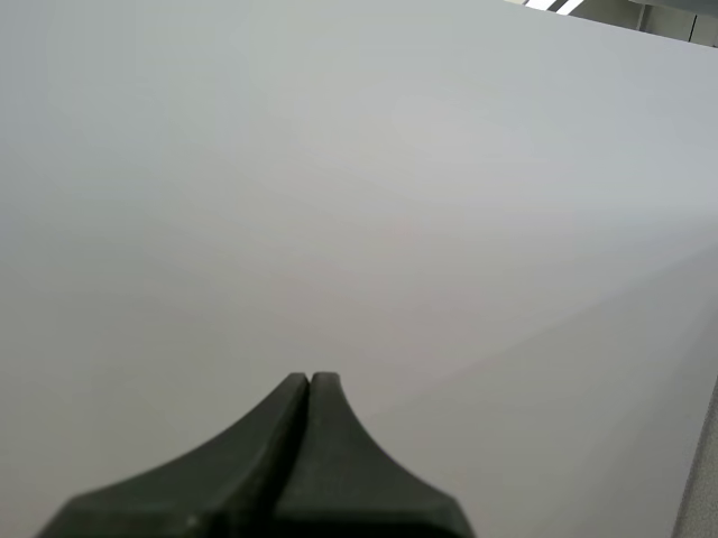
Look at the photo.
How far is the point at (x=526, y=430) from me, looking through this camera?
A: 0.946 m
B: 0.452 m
B: 0.452 m
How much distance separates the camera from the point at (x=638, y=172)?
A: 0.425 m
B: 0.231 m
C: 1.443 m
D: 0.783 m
A: 0.425 m
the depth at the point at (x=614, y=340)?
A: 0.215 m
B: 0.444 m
B: 0.444 m
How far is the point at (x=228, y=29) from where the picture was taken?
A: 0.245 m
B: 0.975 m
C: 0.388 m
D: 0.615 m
C: 0.388 m
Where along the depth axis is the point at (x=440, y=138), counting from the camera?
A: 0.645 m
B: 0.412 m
B: 0.412 m
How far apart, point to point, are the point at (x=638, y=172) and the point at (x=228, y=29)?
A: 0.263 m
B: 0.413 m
B: 0.413 m
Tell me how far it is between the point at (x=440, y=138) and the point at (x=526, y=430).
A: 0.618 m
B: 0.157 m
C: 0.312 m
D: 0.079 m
C: 0.312 m
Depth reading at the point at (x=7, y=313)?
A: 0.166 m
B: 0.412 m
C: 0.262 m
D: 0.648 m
B: 0.412 m
